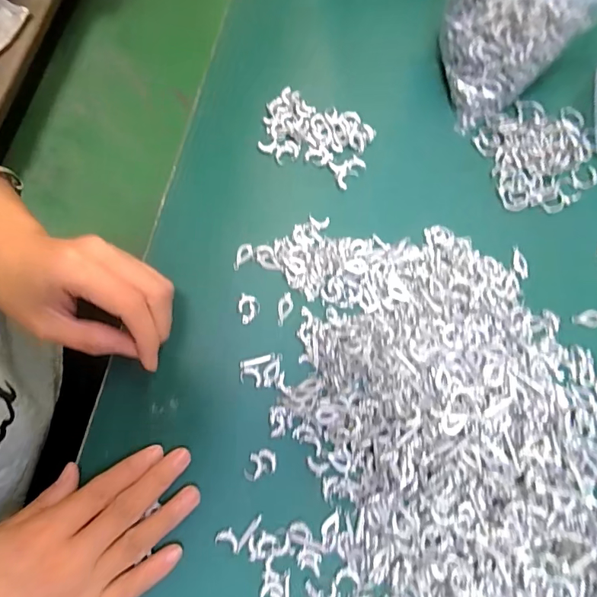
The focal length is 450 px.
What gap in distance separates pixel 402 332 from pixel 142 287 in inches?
6.52

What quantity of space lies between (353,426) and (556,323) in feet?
0.511

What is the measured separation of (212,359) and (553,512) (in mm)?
210

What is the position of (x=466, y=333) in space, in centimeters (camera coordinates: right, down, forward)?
(10.0, 2.1, 29.7)

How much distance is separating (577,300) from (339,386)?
175 mm

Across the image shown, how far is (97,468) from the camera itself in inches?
10.03

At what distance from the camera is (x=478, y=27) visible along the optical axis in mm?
321

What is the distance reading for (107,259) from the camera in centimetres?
22.9

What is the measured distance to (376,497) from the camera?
0.911ft

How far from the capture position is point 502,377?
29.4cm

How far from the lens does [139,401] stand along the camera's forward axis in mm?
273

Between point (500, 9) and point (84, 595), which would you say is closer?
point (84, 595)

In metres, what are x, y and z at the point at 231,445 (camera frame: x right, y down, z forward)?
(-0.044, 0.091, 0.278)

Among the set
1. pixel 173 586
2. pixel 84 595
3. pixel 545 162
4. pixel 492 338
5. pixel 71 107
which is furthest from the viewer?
pixel 71 107

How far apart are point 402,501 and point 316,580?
2.68 inches

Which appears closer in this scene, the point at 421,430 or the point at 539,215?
the point at 421,430

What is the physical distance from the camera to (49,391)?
1.020 feet

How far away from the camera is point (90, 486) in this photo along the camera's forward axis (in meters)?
0.244

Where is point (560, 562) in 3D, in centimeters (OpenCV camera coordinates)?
(13.8, 14.3, 27.6)

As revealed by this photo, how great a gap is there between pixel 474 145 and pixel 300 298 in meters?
0.178

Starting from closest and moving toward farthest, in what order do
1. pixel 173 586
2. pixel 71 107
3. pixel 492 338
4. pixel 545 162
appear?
pixel 173 586, pixel 492 338, pixel 545 162, pixel 71 107

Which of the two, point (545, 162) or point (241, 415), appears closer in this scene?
point (241, 415)

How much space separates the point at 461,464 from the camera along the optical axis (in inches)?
11.06
